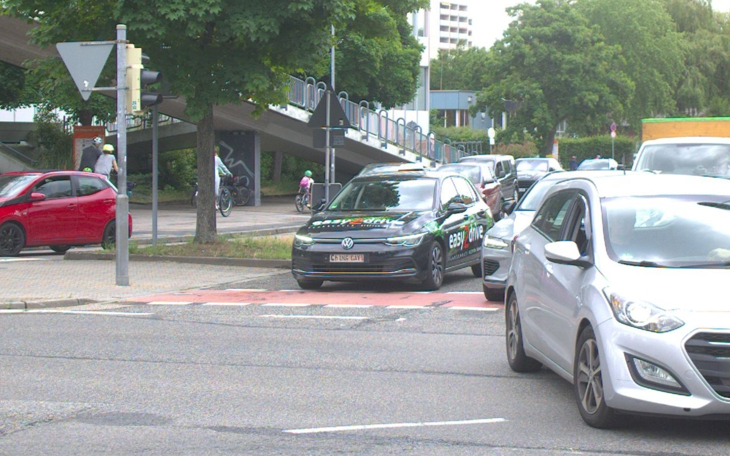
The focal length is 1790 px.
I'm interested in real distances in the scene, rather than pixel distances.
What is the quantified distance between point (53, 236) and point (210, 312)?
1167 centimetres

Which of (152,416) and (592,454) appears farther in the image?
(152,416)

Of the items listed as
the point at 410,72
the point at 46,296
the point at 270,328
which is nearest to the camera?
the point at 270,328

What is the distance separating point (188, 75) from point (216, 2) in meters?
1.83

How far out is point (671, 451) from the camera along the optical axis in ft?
32.5

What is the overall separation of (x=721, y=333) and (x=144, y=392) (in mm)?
4141

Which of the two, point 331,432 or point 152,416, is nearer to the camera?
point 331,432

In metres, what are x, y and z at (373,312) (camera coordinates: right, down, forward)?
(0.09, 0.87, 18.62)

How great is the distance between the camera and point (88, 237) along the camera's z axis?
3029 centimetres

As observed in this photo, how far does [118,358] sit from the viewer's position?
1424 cm

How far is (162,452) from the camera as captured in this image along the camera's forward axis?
9.74 meters

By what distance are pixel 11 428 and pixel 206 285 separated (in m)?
12.5

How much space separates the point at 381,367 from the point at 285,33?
1255 centimetres

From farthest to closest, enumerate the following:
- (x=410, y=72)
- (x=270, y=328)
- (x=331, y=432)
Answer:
(x=410, y=72) → (x=270, y=328) → (x=331, y=432)

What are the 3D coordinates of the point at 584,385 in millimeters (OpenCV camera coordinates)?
(1328, 947, 10860)

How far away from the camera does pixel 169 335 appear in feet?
52.3

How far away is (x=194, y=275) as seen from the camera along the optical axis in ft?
80.3

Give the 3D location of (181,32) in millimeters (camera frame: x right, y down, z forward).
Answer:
(-2573, -2731, 25017)

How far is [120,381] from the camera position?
1276 cm

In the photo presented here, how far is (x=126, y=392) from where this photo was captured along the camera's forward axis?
12311mm

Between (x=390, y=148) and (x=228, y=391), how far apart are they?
50.6m

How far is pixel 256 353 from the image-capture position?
14.8 metres
